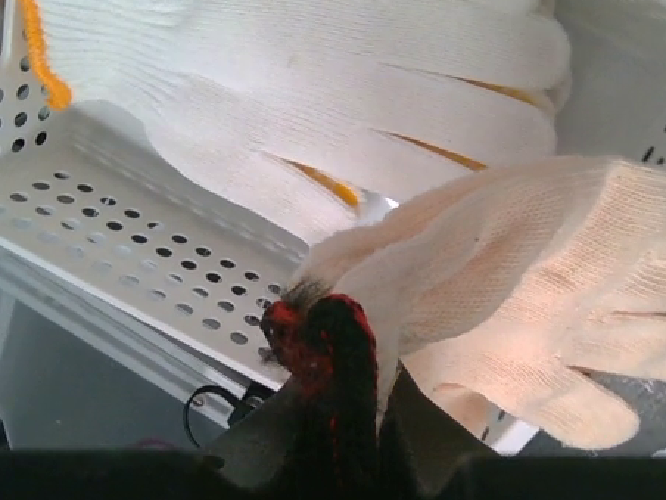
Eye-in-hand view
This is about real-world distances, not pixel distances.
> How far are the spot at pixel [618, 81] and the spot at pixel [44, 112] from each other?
~28.3 centimeters
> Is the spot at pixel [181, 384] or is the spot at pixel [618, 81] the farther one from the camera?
The spot at pixel [181, 384] is more distant.
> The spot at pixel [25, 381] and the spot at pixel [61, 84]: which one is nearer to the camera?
The nearer one is the spot at pixel [61, 84].
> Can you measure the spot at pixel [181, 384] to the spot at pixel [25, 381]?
Somewhere around 13.7 centimeters.
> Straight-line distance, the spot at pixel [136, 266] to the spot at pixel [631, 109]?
About 24.1 centimeters.
